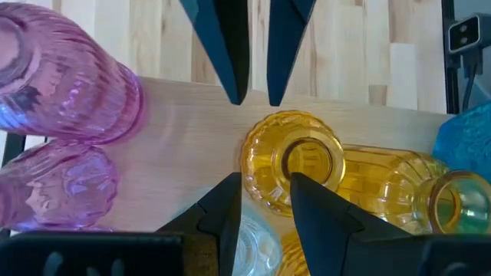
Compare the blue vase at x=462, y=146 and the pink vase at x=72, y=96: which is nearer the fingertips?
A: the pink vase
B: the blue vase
A
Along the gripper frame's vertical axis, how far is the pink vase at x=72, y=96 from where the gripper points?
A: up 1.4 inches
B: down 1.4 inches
A
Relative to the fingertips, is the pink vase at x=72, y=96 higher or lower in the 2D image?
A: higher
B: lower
A
